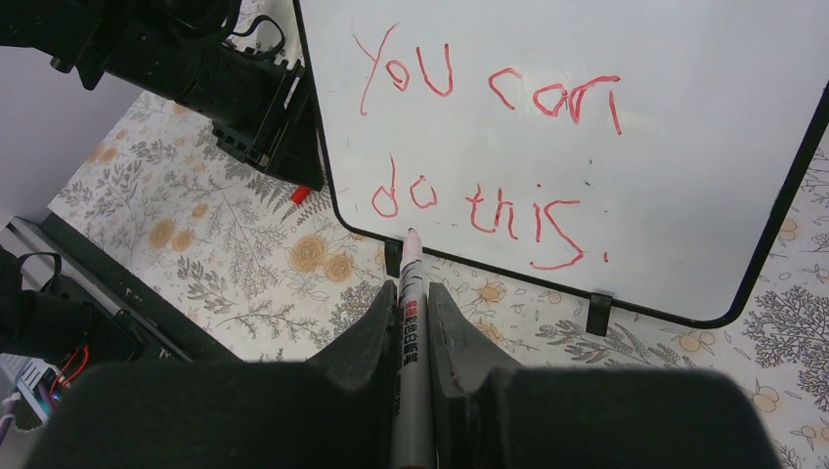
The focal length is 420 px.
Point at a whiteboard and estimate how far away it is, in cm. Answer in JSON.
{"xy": [620, 111], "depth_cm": 21.5}
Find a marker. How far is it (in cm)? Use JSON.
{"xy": [413, 430], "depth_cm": 8.3}
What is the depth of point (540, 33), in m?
0.217
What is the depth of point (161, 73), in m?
0.287
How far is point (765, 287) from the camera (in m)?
0.271
